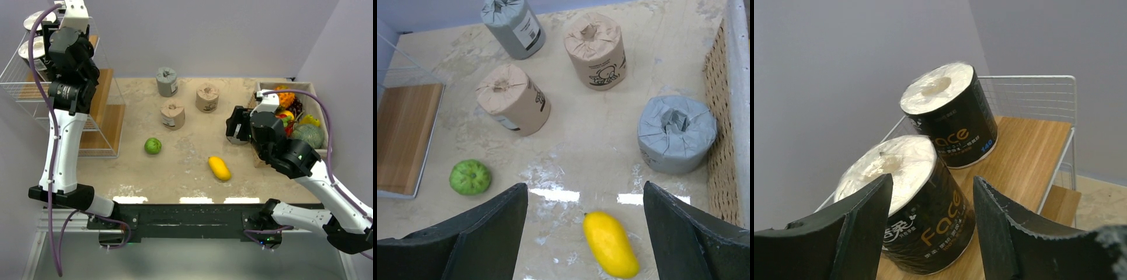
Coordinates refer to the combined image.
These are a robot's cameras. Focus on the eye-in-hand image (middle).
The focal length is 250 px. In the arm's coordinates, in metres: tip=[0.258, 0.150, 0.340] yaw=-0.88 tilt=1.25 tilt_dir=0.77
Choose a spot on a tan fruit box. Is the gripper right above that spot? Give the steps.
Tan fruit box: at (726, 141)
Where the gripper would land: (631, 232)
Offset right in the picture ≈ 0.150 m
Offset up in the picture ≈ 0.114 m
Picture right, in the arm's axes = (cos(yaw), sin(yaw)) = (cos(-0.88), sin(-0.88)) = (0.637, -0.771)
Picture up, in the arm's axes = (-sin(yaw), cos(yaw)) = (0.771, 0.637)
Move = offset right × picture right + offset up × picture up = 0.150 × (0.637, -0.771) + 0.114 × (0.771, 0.637) = (0.183, -0.043) m
Goal = tip + move = (0.258, 0.150) + (0.183, -0.043) = (0.441, 0.107) m
Distance to move = √(0.183² + (-0.043)²) = 0.188 m
Lined up (within 0.02 m)? 0.188 ≥ 0.02, so no
